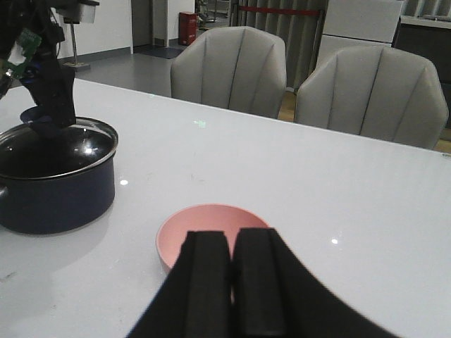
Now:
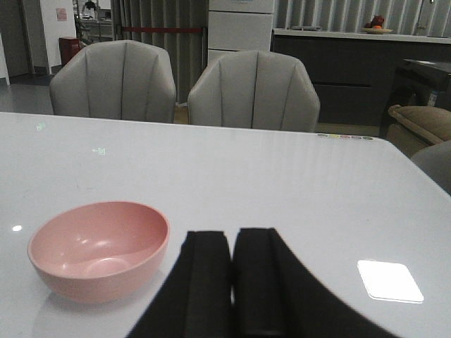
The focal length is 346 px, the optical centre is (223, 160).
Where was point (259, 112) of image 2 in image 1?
[373, 113]
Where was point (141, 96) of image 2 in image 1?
[251, 84]
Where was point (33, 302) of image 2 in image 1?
[153, 284]
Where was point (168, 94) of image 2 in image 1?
[277, 84]
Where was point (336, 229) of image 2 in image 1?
out of view
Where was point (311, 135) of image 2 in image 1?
[434, 154]
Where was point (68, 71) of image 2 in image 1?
[188, 54]
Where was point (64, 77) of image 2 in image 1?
[184, 59]
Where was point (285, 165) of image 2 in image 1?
[398, 186]
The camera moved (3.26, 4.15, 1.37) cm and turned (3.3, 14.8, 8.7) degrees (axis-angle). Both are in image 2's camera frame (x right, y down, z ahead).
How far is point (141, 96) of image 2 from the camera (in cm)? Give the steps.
Match in image 1: (251, 84)
Lens distortion: small
With the camera's turn undone = (251, 84) rotated by (-3.3, -14.8, -8.7) degrees = (151, 107)
Shift in y = 107 − 96 = 11 px
Pixels from centre = 107 − 160 = -53 px
Depth = (focal length × move down − pixels from centre × move ahead) ÷ shift = (346 × 4.15 − (-53) × 1.37) ÷ 11 = (1435.9 − (-72.61)) ÷ 11 = 1508.51 ÷ 11 = 137.1 cm
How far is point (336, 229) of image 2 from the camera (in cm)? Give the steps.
Match in image 1: out of view, so can't triangulate
Depth by eye ≈ 49.5 cm
